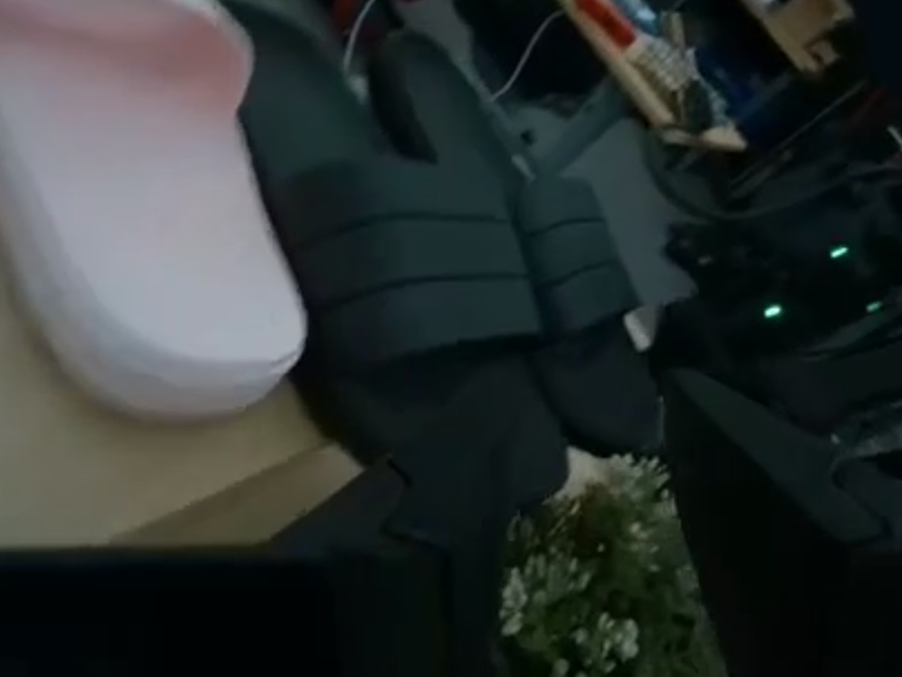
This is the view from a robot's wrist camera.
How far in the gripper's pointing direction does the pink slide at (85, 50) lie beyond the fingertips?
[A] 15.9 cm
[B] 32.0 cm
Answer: A
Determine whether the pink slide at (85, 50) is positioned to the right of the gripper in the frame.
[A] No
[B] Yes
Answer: A
